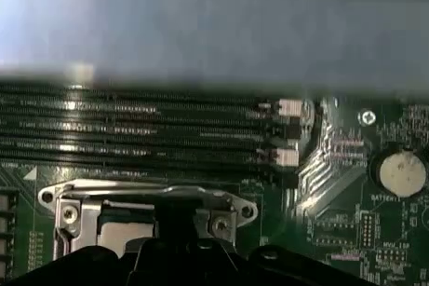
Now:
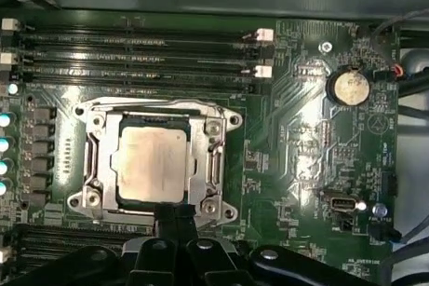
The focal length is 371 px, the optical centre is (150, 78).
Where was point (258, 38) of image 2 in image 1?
[280, 112]
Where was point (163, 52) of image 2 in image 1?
[155, 124]
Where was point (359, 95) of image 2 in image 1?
[413, 184]
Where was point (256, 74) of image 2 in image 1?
[277, 160]
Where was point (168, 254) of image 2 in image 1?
on the gripper
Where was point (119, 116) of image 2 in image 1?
[97, 208]
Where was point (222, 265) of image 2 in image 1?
on the gripper
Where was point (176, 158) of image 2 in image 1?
hidden
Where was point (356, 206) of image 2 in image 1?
out of view
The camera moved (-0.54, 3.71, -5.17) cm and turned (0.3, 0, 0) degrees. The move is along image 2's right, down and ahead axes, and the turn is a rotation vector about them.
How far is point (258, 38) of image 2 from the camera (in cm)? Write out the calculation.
In image 1: (280, 112)
Lens distortion: small
Corrected for the turn = (280, 112) rotated by (-0.3, 0, 0) degrees = (280, 114)
Parallax in y = 114 − 38 = 76 px
Pixels from centre = 114 − 78 = 36 px
Depth = (focal length × move down − pixels from centre × move ahead) / parallax = (371 × 3.71 − 36 × (-5.17)) / 76 = (1376.41 − (-186.12)) / 76 = 1562.53 / 76 = 20.6 cm
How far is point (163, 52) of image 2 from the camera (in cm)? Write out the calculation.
In image 1: (155, 124)
Lens distortion: small
Corrected for the turn = (155, 124) rotated by (-0.3, 0, 0) degrees = (155, 126)
Parallax in y = 126 − 52 = 74 px
Pixels from centre = 126 − 78 = 48 px
Depth = (focal length × move down − pixels from centre × move ahead) / parallax = (371 × 3.71 − 48 × (-5.17)) / 74 = (1376.41 − (-248.16)) / 74 = 1624.57 / 74 = 22.0 cm
